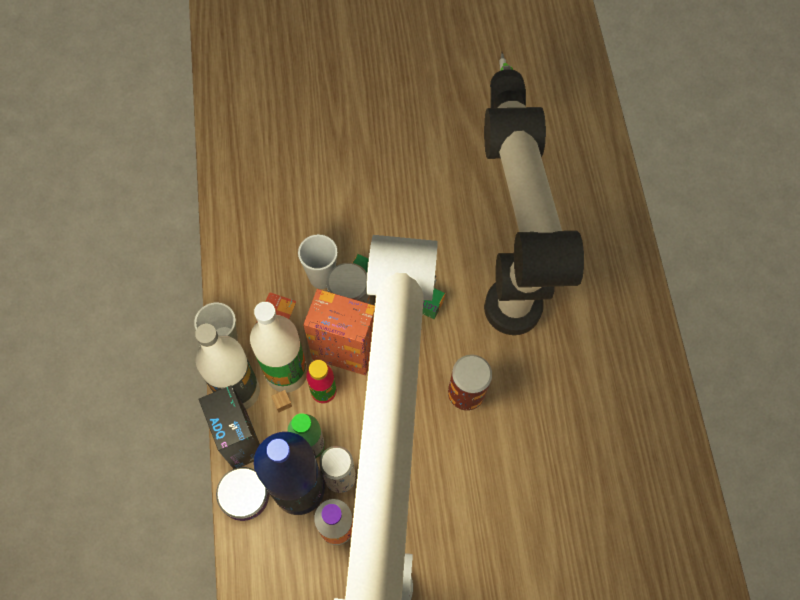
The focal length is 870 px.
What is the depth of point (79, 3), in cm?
282.9
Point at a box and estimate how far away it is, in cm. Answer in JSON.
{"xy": [230, 426], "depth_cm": 135.9}
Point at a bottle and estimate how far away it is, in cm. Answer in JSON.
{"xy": [321, 382], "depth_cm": 143.9}
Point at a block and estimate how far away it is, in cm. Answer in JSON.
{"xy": [281, 401], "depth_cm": 150.9}
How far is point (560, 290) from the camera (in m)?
1.62
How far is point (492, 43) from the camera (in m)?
1.83
